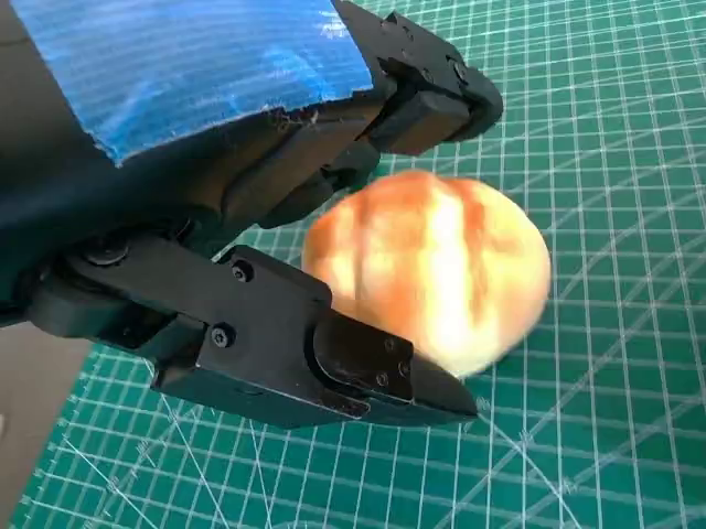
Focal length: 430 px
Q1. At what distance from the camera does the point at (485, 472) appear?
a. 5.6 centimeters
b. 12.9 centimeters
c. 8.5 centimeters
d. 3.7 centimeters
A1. b.

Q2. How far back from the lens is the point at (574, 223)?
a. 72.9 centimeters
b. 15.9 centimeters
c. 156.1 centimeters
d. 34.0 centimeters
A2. b.

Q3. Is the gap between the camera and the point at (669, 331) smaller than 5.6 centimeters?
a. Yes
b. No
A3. b.

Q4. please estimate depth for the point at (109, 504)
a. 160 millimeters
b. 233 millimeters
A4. a.

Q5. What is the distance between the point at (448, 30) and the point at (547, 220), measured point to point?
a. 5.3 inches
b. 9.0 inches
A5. a.

